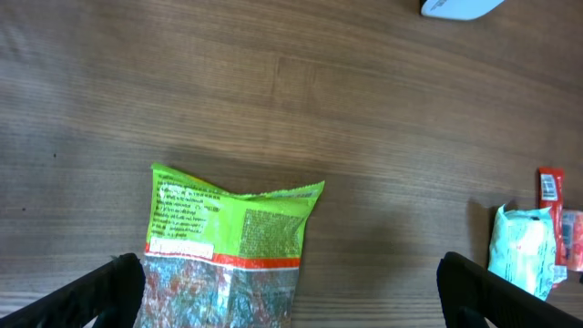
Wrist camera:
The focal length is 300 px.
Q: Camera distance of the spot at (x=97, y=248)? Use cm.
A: 23.4 cm
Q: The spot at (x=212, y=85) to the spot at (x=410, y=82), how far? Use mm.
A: 209 mm
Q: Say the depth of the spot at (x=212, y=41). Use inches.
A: 10.3 in
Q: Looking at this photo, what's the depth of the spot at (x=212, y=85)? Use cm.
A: 26.2 cm
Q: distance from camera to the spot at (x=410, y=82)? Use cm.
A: 32.2 cm
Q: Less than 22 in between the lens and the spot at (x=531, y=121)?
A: yep
